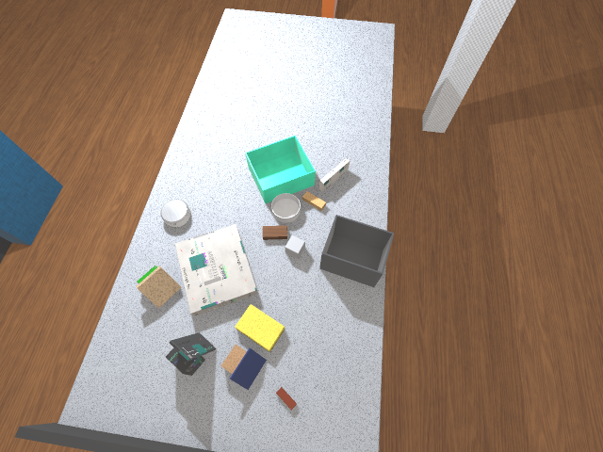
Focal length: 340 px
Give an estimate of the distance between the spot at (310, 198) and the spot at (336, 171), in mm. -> about 119 mm
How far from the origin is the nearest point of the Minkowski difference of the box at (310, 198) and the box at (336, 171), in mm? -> about 34 mm
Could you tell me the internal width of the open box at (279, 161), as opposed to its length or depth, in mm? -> about 150 mm
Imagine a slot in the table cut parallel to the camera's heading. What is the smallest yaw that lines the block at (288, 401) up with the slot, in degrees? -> about 46 degrees
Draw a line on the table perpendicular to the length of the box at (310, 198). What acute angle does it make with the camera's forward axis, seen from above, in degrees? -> about 35 degrees
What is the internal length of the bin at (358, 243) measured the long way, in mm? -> about 156 mm
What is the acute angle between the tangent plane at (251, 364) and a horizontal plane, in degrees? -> about 53 degrees
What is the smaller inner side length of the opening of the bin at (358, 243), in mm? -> about 115 mm
